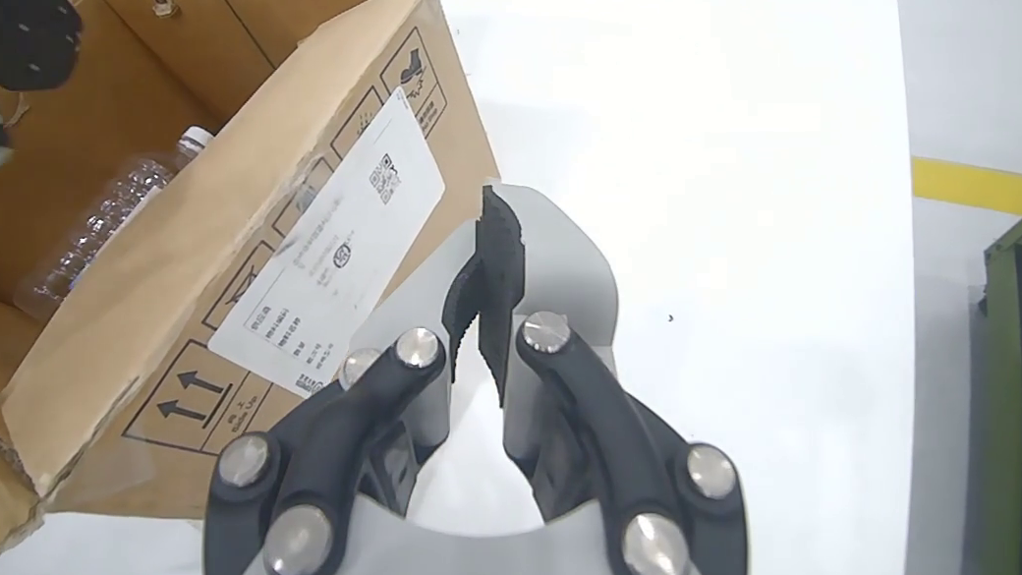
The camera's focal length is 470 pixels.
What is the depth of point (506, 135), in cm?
36.8
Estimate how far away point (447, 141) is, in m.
0.260
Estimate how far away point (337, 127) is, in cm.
18.5
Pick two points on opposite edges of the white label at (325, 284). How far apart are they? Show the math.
True size ~ 12.8 cm
Edges: (259, 373), (428, 146)
Size in the image = sqrt((428 - 259)**2 + (373 - 146)**2) = 283 px
